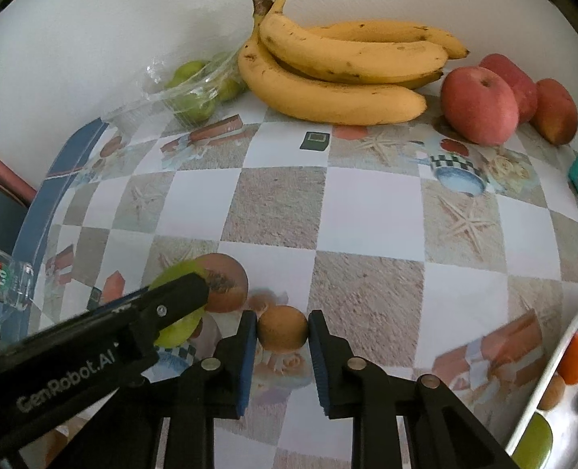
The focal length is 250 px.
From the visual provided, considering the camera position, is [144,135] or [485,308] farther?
[144,135]

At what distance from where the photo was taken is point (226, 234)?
165 millimetres

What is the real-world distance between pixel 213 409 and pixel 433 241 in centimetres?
14.2

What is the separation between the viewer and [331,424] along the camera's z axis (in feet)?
0.341

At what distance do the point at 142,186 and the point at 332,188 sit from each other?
0.586 ft

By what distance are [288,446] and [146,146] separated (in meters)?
0.314

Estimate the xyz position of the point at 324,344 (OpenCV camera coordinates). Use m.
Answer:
(0.014, 0.041, 0.087)

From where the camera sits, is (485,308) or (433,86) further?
(433,86)

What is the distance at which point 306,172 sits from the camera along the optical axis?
0.563ft

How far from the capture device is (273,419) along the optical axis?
0.111 meters

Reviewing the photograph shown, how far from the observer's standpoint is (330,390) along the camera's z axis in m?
0.066

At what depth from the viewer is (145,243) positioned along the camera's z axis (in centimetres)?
18.0

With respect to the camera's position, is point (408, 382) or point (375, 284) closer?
point (408, 382)

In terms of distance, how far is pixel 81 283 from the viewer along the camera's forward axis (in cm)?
18.3

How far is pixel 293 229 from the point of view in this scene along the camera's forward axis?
0.155 meters

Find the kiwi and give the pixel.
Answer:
(283, 326)

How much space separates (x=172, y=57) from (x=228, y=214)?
291mm

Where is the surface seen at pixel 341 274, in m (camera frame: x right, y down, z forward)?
(0.030, 0.022, 0.138)
